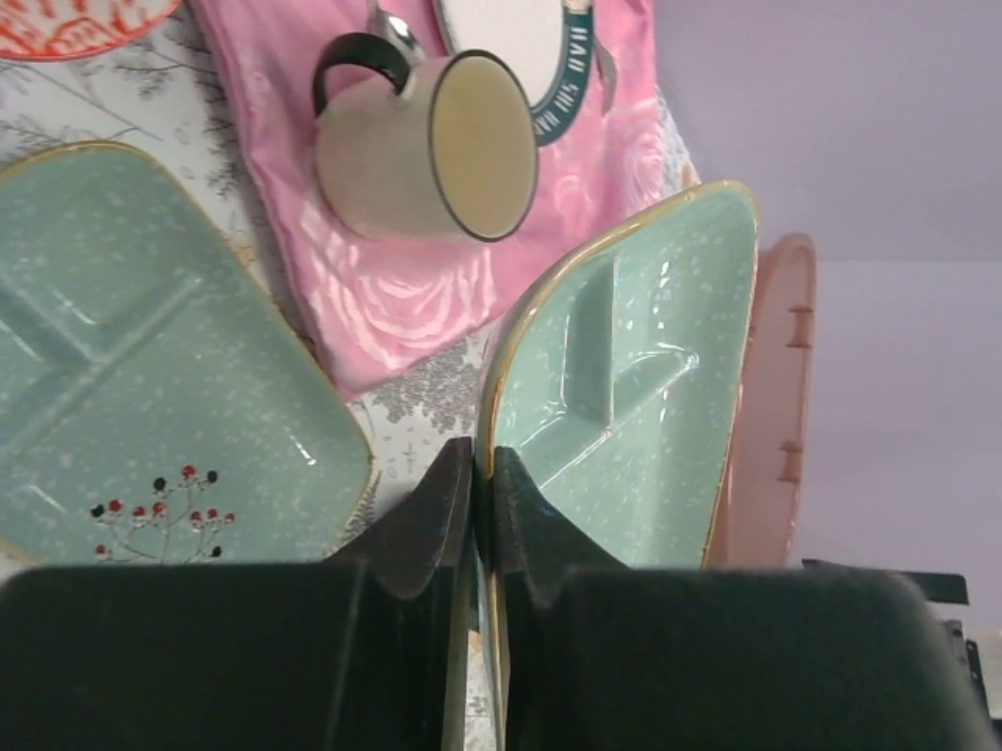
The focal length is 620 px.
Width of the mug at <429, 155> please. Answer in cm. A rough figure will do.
That'd be about 8 centimeters.
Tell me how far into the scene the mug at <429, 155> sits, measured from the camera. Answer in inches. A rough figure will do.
Depth: 10 inches.
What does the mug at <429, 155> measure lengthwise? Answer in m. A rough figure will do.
That's around 0.11 meters.
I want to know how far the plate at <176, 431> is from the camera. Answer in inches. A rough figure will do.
I'd say 10 inches.
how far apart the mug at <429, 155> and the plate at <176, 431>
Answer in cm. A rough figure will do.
Somewhere around 16 centimeters.
